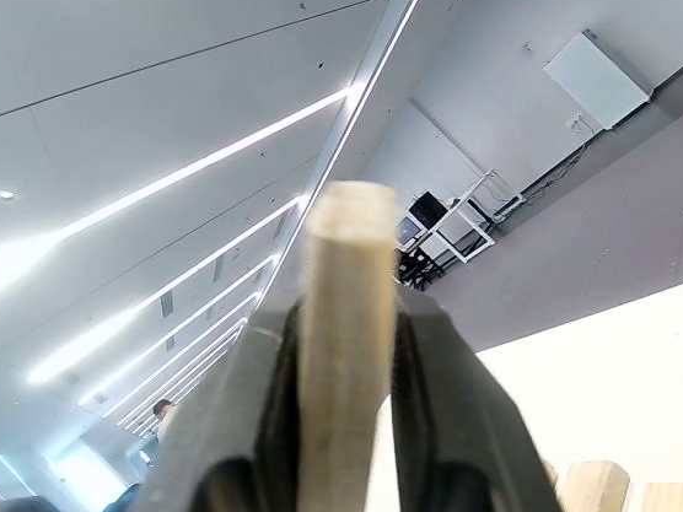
### How far is point column 289, row 488 from me, looking through this camera? Use a full sentence.
Point column 289, row 488 sits 6.6 cm from the camera.

### Camera distance of point column 340, row 434? Use a full sentence.
The distance from the camera to point column 340, row 434 is 6.8 cm.

### Next, the distance between point column 374, row 409 and point column 64, row 12. Use a full sentence.
The 3D distance between point column 374, row 409 and point column 64, row 12 comes to 226.2 cm.

### Which sits in front relative to the camera, point column 371, row 368 or point column 64, row 12? Use a full sentence.
Of point column 371, row 368 and point column 64, row 12, the one in front from the camera's view is point column 371, row 368.

### Taking 10 cm as the threshold, is point column 607, row 431 beyond it from the camera? Answer yes or no.
Yes

### Point column 374, row 409: less than 5.3 cm from camera? Answer yes or no.
No

